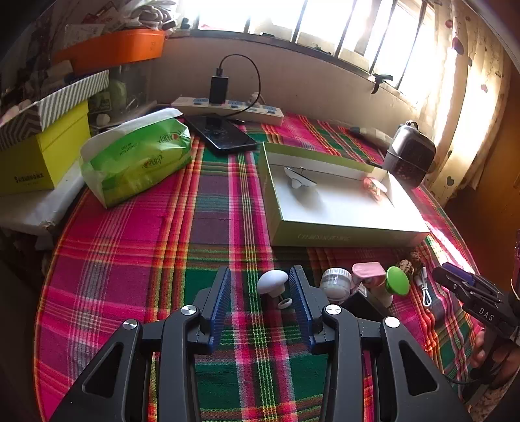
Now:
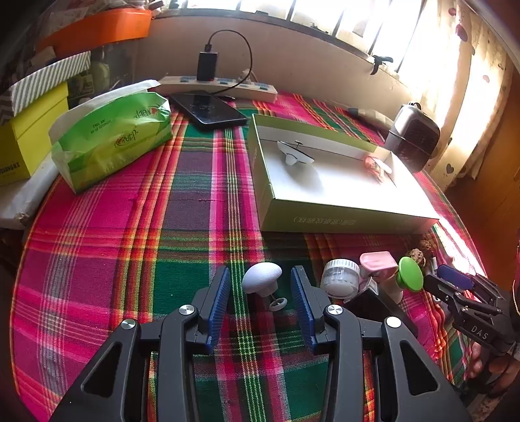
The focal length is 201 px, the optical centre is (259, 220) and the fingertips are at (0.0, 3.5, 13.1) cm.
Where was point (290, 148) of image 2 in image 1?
[295, 174]
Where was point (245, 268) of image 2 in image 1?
[259, 275]
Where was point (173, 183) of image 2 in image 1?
[196, 204]
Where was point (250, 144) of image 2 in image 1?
[261, 170]
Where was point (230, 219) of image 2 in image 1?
[246, 236]
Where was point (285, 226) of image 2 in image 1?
[291, 242]
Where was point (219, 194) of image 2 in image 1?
[235, 214]
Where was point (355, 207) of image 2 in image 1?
[352, 225]
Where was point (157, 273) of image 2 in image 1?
[187, 278]
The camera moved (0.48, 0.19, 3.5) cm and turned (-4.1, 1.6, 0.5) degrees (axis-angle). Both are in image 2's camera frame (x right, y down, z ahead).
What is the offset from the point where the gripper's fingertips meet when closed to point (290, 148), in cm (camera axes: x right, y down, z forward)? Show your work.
Match in image 1: (295, 174)
Lens distortion: too large to triangulate
Depth ≈ 20.1 cm
Right of the camera ≈ 3.2 cm
Down from the camera ≈ -7.7 cm
Offset = (right, down, depth) − fingertips = (3.2, -7.7, 20.1) − (0.0, 3.5, 13.1) = (3.2, -11.2, 7.0) cm
Between the fingers? no
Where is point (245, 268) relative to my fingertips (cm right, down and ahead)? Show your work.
Match in image 1: (259, 275)
Lens distortion: small
With the camera's turn undone = (259, 275) rotated by (4.1, -1.6, -0.5) degrees = (254, 260)
Parallax in x = 254 − 245 = 9 px, too small to triangulate
Depth ≈ 13.6 cm
Right of the camera = (x − centre x) × depth / focal length = (245 − 259) × 13.6 / 201 = -0.9 cm
Down from the camera = (y − centre y) × depth / focal length = (268 − 220) × 13.6 / 201 = 3.2 cm
Offset = (right, down, depth) − fingertips = (-0.9, 3.2, 13.6) − (0.0, 3.5, 13.1) = (-0.9, -0.3, 0.5) cm
Between the fingers? maybe
